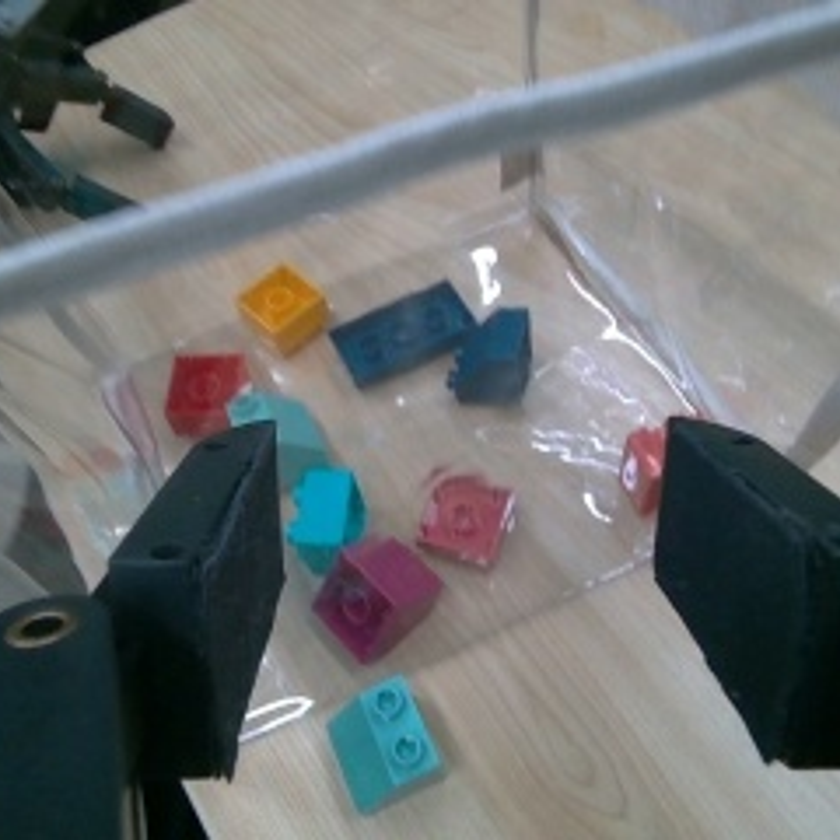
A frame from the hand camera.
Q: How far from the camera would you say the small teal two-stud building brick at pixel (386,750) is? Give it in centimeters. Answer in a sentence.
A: The camera is separated from the small teal two-stud building brick at pixel (386,750) by 24.1 centimeters.
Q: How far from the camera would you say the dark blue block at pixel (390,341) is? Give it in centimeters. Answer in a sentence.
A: The camera is separated from the dark blue block at pixel (390,341) by 35.2 centimeters.
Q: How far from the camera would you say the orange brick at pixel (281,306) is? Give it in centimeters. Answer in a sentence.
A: The camera is separated from the orange brick at pixel (281,306) by 36.2 centimeters.
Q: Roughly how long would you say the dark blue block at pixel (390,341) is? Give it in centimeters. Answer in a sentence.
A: The actual length of the dark blue block at pixel (390,341) is close to 6.0 centimeters.
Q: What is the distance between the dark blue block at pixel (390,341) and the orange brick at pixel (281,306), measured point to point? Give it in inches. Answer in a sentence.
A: Between the dark blue block at pixel (390,341) and the orange brick at pixel (281,306), the distance is 2.2 inches.
